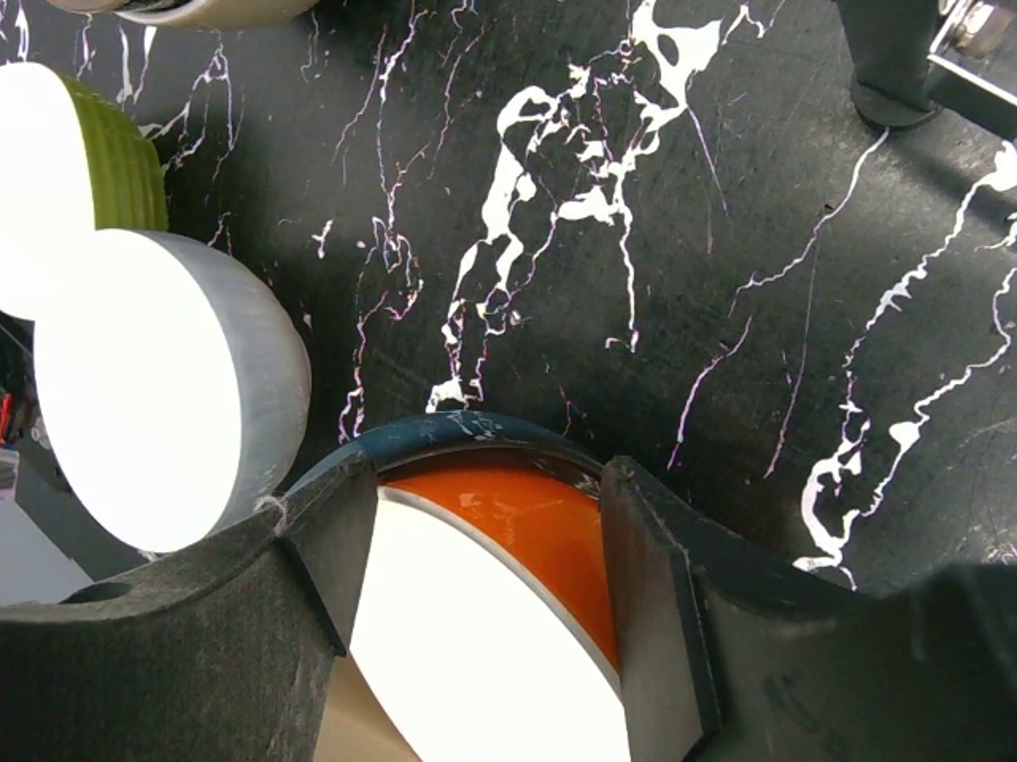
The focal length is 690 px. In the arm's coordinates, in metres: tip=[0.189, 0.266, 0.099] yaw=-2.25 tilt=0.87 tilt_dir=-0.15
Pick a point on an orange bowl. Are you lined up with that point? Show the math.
Orange bowl: pixel (528, 524)
Going straight down, the gripper lands at: (513, 456)
Offset right in the picture ≈ 0.011 m
Offset up in the picture ≈ -0.010 m
Picture right, in the arm's axes = (cos(yaw), sin(yaw)) = (cos(-2.25), sin(-2.25)) = (-0.628, -0.778)
Picture up, in the arm's axes = (-sin(yaw), cos(yaw)) = (0.778, -0.628)
Move = offset right * picture right + offset up * picture up = 0.011 * (-0.628, -0.778) + (-0.010) * (0.778, -0.628) = (-0.015, -0.002) m
New position = tip + move = (0.189, 0.266) + (-0.015, -0.002) = (0.174, 0.264) m
Distance to move = sqrt((-0.015)^2 + (-0.002)^2) = 0.015 m
Lined up (within 0.02 m)? 0.015 < 0.02, so yes
